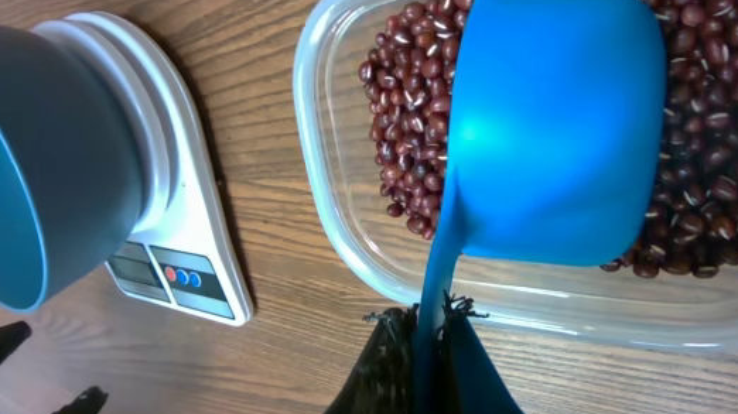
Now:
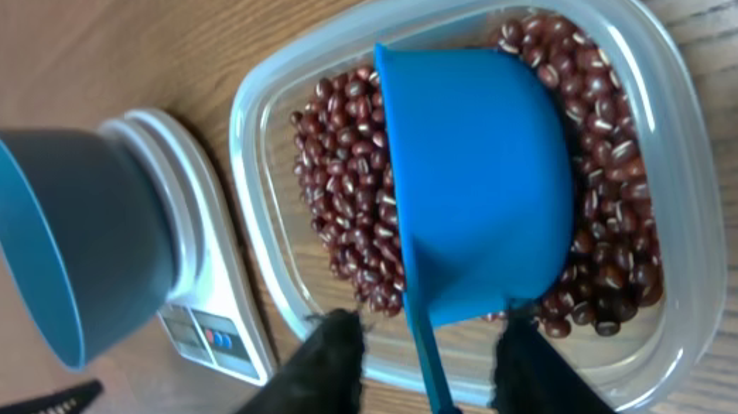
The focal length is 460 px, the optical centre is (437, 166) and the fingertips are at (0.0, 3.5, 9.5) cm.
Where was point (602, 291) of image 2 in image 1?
[707, 241]
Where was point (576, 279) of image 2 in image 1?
[672, 231]
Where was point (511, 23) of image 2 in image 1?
out of view
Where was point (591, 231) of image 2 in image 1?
[707, 185]
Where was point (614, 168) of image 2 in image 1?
out of view
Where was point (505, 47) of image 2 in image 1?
out of view
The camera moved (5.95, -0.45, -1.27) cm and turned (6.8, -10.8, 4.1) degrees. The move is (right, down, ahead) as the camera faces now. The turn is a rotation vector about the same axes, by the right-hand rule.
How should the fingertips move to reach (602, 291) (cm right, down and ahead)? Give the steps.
Same point in image 1: (707, 241)
Lens distortion: small
With the camera's turn undone = (707, 241) rotated by (-6.8, 10.8, -4.1) degrees = (858, 288)
Parallax in x = 858 - 602 = 256 px
Pixels from centre = 858 - 437 = 421 px
Depth = (focal length * move right - pixels from centre * move ahead) / parallax = (460 * 5.95 - 421 * (-1.27)) / 256 = (2737 - (-534.67)) / 256 = 3271.67 / 256 = 12.8 cm
Right of the camera = (x - centre x) * depth / focal length = (602 - 437) * 12.8 / 460 = 4.6 cm
Down from the camera = (y - centre y) * depth / focal length = (291 - 166) * 12.8 / 460 = 3.5 cm
From the fingertips = (right, down, depth) - fingertips = (4.6, 3.5, 12.8) - (0.0, 3.5, 9.5) = (4.6, 0.0, 3.3) cm
Between the fingers? no
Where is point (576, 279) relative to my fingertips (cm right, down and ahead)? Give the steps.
Same point in image 1: (672, 231)
Lens distortion: small
With the camera's turn undone = (672, 231) rotated by (-6.8, 10.8, -4.1) degrees = (809, 277)
Parallax in x = 809 - 576 = 233 px
Pixels from centre = 809 - 437 = 372 px
Depth = (focal length * move right - pixels from centre * move ahead) / parallax = (460 * 5.95 - 372 * (-1.27)) / 233 = (2737 - (-472.44)) / 233 = 3209.44 / 233 = 13.8 cm
Right of the camera = (x - centre x) * depth / focal length = (576 - 437) * 13.8 / 460 = 4.2 cm
Down from the camera = (y - centre y) * depth / focal length = (279 - 166) * 13.8 / 460 = 3.4 cm
From the fingertips = (right, down, depth) - fingertips = (4.2, 3.4, 13.8) - (0.0, 3.5, 9.5) = (4.2, -0.1, 4.3) cm
Between the fingers? no
